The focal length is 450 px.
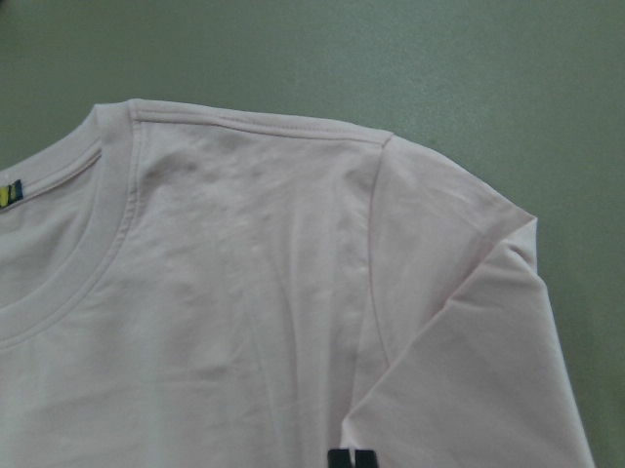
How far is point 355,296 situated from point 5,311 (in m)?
0.17

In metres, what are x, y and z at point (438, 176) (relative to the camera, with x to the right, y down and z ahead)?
(0.056, -0.025, 0.201)

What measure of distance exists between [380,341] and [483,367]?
0.04 metres

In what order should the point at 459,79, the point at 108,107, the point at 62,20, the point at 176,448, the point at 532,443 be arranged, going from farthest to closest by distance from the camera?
the point at 62,20
the point at 108,107
the point at 459,79
the point at 176,448
the point at 532,443

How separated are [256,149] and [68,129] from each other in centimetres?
10.7

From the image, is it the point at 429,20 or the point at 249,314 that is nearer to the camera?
the point at 249,314

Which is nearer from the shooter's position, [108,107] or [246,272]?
[246,272]

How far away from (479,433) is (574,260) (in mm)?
80

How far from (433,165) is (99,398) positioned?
183 millimetres

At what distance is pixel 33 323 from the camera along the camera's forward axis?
217 millimetres

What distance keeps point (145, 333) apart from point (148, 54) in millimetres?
151

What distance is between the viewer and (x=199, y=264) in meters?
0.21

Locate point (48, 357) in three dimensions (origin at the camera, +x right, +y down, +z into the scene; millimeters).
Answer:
(-125, 59, 212)

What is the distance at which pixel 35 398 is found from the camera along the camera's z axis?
0.21m

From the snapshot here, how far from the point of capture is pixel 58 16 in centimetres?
26.5

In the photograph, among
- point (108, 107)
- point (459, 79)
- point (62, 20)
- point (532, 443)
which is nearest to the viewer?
point (532, 443)

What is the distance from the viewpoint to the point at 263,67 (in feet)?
0.77

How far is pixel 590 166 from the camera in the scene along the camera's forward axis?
0.640 ft

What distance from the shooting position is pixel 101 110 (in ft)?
0.79

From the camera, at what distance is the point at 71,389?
206 mm

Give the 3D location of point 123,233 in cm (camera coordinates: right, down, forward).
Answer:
(-9.3, 0.0, 22.1)

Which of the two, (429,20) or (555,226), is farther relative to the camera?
(429,20)

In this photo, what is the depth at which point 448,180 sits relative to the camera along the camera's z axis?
20.0 centimetres
